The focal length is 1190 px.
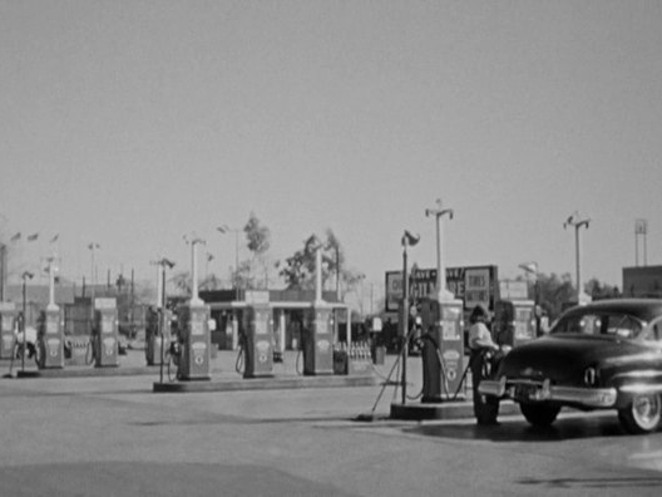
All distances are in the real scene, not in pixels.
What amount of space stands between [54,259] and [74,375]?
6.11 meters

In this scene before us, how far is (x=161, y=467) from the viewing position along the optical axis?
11.6 meters

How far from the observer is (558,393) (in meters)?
14.4

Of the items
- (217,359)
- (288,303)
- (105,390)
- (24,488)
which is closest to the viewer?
(24,488)

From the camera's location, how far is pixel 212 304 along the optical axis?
219 ft

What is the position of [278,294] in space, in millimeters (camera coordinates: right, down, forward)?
(-3193, 2809, 73122)

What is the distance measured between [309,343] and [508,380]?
1507 cm

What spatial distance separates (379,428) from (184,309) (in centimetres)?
1314

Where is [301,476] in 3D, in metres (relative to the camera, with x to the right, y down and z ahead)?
(-0.27, 2.10, 11.02)

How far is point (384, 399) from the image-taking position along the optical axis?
2264 centimetres

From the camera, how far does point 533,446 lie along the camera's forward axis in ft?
44.9

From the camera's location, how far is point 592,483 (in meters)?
10.5

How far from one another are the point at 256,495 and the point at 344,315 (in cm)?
6976

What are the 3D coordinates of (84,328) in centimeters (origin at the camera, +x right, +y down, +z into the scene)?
(-1595, 515, 7711)

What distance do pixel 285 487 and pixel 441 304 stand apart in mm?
9130

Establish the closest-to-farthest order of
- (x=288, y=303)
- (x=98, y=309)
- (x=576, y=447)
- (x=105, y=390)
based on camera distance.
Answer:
(x=576, y=447) < (x=105, y=390) < (x=98, y=309) < (x=288, y=303)

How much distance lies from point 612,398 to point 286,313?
2510 inches

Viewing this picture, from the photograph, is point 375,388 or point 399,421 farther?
point 375,388

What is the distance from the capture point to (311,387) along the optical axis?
27.5 m

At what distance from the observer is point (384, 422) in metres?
17.1

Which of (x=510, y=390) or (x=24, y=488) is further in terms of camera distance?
(x=510, y=390)

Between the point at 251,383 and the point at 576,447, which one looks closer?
the point at 576,447

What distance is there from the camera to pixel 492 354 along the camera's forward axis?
55.9 ft
